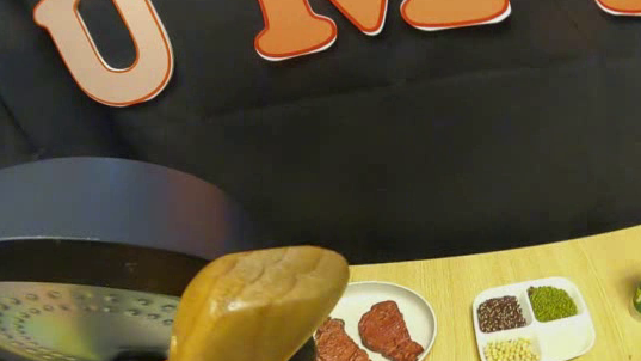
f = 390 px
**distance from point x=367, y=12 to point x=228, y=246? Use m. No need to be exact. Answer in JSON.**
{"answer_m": 0.47}

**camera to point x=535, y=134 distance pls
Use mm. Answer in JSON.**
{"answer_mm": 526}

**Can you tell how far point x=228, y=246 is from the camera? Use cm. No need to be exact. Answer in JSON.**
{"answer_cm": 10}

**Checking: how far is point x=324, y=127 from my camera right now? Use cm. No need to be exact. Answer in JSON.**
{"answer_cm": 58}

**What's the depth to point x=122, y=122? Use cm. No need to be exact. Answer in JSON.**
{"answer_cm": 61}

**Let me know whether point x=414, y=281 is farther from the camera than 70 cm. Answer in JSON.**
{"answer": false}

